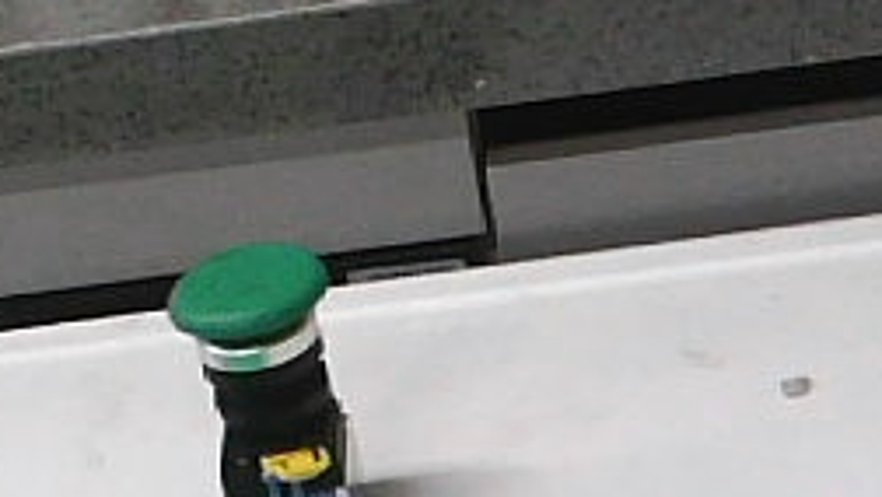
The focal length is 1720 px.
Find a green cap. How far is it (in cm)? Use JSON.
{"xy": [246, 295], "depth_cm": 40.5}
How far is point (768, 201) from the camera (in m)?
0.561
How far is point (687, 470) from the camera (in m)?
0.451
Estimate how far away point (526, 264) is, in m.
0.562
